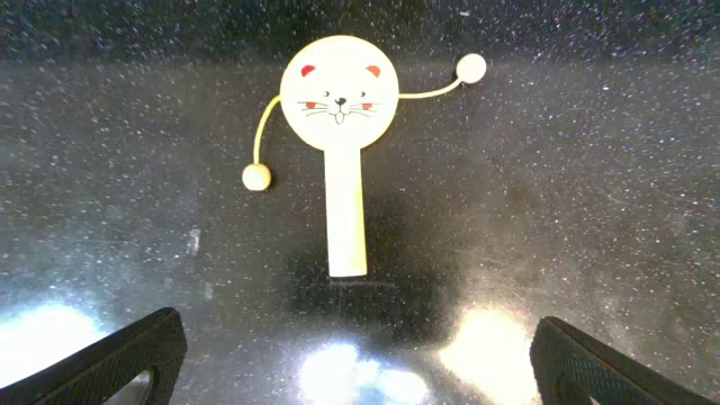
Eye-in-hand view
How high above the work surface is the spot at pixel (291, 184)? Around 0 cm
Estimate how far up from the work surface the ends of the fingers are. Around 6 cm
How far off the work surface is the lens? Around 16 cm
